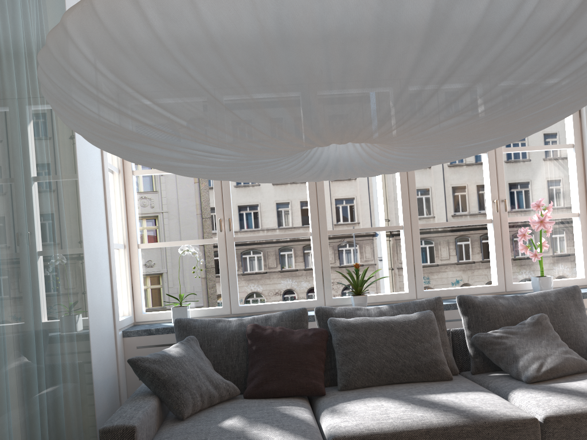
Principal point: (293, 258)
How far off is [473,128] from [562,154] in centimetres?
5314

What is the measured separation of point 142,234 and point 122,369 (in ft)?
196

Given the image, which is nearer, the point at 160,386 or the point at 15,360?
the point at 15,360

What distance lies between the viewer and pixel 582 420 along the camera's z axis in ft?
7.45

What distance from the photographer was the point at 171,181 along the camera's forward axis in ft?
197

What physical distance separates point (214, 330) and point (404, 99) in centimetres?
233

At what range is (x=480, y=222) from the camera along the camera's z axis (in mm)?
3829

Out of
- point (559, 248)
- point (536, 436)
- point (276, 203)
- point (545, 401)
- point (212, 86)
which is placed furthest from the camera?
point (276, 203)

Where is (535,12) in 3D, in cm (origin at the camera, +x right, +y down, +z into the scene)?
(37, -38, 78)

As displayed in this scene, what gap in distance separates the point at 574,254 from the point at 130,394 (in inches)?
2008

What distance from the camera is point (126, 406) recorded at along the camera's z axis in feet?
7.84

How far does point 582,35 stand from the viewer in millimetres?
860

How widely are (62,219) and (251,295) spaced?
57676 millimetres

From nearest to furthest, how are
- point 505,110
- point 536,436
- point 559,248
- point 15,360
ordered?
point 505,110 < point 15,360 < point 536,436 < point 559,248

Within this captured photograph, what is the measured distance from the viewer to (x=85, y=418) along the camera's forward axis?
2.52 metres

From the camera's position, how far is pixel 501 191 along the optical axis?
3.83m

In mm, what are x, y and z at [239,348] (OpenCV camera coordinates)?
(-318, 529, 2980)

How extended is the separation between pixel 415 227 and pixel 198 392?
6.71 feet

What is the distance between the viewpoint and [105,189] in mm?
3139

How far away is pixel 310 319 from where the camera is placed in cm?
340

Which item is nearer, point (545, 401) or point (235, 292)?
point (545, 401)

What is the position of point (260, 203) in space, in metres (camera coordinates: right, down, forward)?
(-3.89, -6.50, 59.90)

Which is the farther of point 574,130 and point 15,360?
point 574,130
